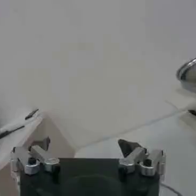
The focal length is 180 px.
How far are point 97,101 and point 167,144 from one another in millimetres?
286

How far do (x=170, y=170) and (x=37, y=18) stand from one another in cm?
65.2

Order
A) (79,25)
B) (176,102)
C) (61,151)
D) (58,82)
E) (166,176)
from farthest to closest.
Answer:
1. (61,151)
2. (58,82)
3. (79,25)
4. (166,176)
5. (176,102)

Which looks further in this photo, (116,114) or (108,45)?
(116,114)

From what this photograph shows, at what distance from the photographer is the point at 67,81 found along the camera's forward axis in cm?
69.1

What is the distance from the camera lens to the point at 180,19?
619 millimetres

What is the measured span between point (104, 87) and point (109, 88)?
0.02m

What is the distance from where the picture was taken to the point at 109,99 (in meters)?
0.70

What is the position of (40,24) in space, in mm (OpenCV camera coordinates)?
(-215, -276, 638)

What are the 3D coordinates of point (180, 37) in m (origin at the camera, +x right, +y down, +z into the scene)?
(0.279, -0.206, 0.635)

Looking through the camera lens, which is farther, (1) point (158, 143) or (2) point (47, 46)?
(2) point (47, 46)

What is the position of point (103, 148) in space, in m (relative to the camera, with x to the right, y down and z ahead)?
(0.018, 0.197, 0.688)

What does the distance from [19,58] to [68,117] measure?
31.3cm

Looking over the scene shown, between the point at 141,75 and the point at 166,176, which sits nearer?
the point at 166,176

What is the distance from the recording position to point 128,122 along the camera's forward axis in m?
0.72

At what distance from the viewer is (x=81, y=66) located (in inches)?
26.55

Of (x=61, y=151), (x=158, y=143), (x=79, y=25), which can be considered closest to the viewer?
(x=158, y=143)

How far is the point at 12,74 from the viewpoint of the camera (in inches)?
27.24

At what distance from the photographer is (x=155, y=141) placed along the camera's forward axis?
599 mm

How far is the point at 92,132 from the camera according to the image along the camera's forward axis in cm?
74.3

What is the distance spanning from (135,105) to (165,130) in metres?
0.14

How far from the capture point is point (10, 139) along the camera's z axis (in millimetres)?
559

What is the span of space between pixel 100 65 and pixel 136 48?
13.9cm
